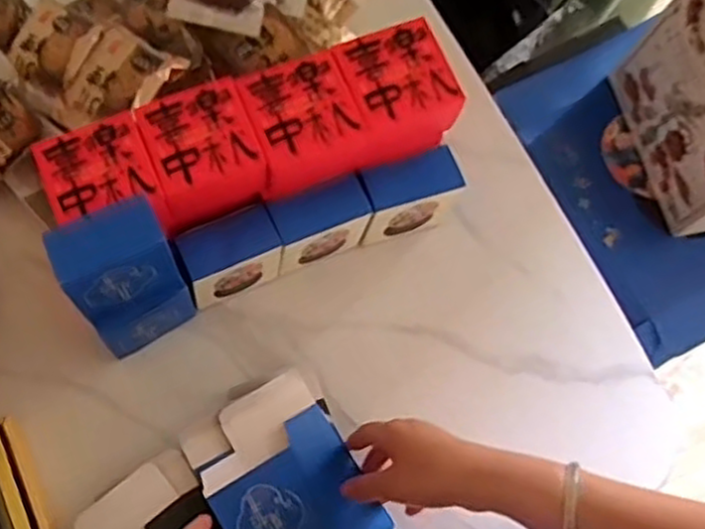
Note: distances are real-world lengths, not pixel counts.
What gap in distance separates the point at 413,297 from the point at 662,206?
20.44 inches

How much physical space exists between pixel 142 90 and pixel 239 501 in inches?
15.49

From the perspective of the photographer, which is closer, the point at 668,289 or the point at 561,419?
the point at 561,419

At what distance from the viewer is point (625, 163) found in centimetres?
109.6

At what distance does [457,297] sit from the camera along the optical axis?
0.728 m

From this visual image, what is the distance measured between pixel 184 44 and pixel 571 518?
1.771 feet

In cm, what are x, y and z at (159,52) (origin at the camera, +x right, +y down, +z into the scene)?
(-19.2, -21.0, 69.8)

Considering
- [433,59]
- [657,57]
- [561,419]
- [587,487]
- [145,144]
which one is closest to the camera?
[587,487]

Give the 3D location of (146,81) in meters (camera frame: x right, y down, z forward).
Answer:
(-0.201, -0.178, 0.682)

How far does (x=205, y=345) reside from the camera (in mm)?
674

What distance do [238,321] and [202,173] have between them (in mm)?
175

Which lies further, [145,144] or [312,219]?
[312,219]

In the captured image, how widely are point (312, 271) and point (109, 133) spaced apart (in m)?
0.236

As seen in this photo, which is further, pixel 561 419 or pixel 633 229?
pixel 633 229

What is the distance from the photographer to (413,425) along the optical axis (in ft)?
1.805

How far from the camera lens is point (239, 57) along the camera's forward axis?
2.341 feet

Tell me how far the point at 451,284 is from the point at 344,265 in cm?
10.6

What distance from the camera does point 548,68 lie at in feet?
3.805

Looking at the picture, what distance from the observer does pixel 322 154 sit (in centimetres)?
59.3

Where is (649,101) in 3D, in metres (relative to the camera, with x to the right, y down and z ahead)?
(0.386, -0.217, 1.064)

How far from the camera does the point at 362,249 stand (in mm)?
716

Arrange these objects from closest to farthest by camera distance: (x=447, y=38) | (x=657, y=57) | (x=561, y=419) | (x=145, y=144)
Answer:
(x=145, y=144) < (x=561, y=419) < (x=447, y=38) < (x=657, y=57)

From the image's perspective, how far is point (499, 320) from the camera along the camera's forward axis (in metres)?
0.727
